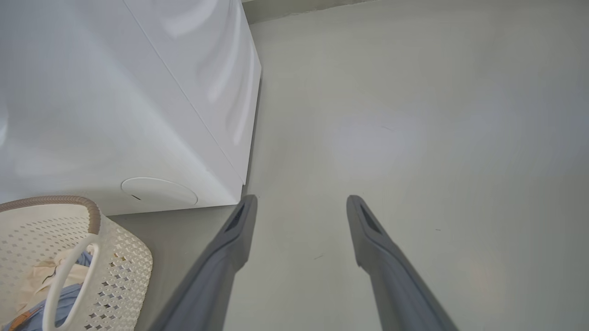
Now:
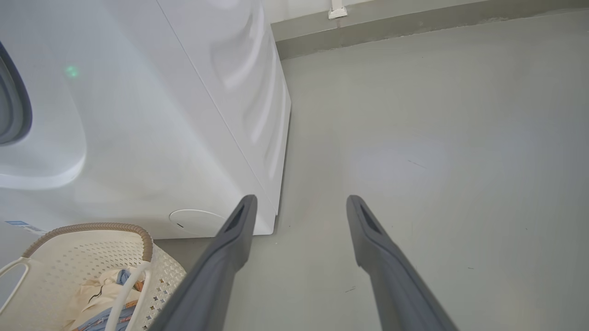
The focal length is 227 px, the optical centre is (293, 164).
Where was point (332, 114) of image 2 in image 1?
[305, 79]
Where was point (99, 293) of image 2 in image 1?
[53, 273]
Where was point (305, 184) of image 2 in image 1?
[275, 152]
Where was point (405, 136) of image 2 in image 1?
[378, 101]
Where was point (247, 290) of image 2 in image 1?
hidden
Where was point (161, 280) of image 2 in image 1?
[114, 255]
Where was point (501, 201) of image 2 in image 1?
[470, 163]
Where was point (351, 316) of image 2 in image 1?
[320, 280]
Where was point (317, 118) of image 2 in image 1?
[289, 84]
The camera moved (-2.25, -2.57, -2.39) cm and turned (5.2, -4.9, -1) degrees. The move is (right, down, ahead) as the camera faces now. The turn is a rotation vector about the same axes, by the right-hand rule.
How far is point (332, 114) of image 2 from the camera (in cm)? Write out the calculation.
In image 1: (305, 79)
Lens distortion: small
Corrected for the turn = (305, 79) rotated by (-5.2, 4.9, 1) degrees = (325, 102)
Shift in y = 102 - 114 = -12 px
Pixels from centre = 102 - 164 = -62 px
Depth = (focal length × move down - pixels from centre × move ahead) / shift = (227 × (-2.57) - (-62) × (-2.39)) / (-12) = (-583.39 - 148.18) / (-12) = -731.57 / (-12) = 61.0 cm
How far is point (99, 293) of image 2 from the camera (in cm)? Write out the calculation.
In image 1: (53, 273)
Lens distortion: too large to triangulate
Depth ≈ 40.1 cm
